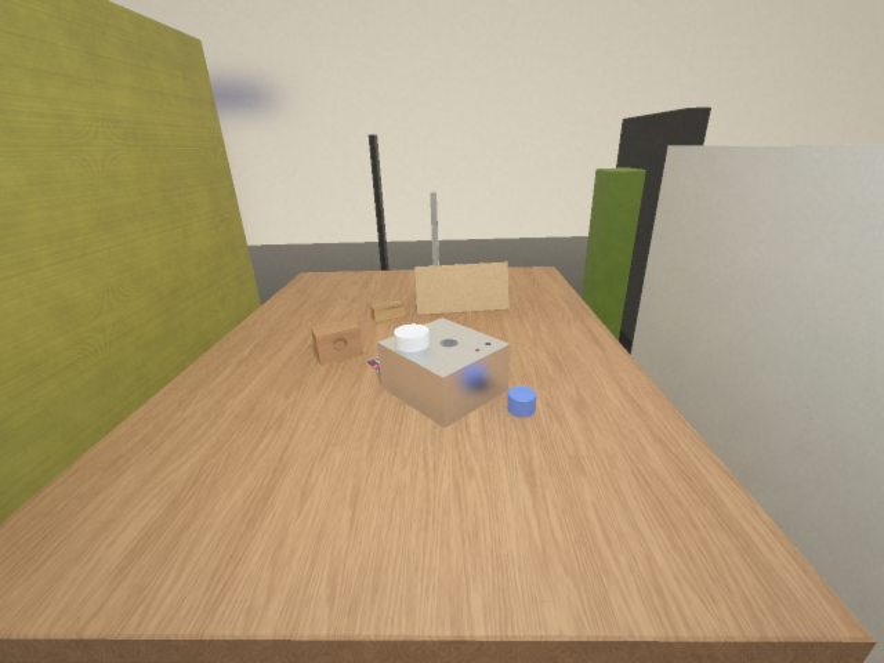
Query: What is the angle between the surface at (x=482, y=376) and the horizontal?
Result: roughly 90 deg
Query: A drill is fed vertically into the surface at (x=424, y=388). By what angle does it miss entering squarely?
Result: roughly 90 deg
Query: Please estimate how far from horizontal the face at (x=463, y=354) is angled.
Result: roughly 1 deg
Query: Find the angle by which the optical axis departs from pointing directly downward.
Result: roughly 66 deg
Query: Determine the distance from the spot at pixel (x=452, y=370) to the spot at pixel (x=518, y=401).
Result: roughly 8.6 centimetres
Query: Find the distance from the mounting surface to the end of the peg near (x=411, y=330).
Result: roughly 1.8 centimetres
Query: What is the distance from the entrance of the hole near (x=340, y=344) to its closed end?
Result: roughly 0.8 centimetres
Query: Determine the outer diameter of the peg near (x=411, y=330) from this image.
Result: roughly 4.2 centimetres
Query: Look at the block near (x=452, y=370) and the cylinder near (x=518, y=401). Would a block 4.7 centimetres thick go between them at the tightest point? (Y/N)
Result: N
